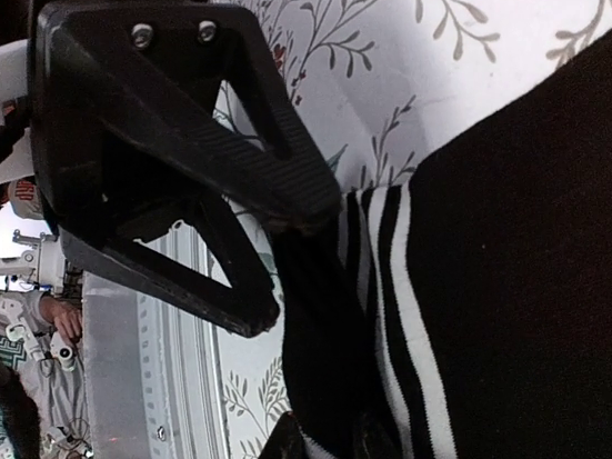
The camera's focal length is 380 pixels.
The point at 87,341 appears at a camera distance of fifty centimetres.
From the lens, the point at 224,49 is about ten centimetres away.
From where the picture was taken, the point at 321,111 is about thirteen centimetres away.
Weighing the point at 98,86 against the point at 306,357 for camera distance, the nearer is the point at 98,86.
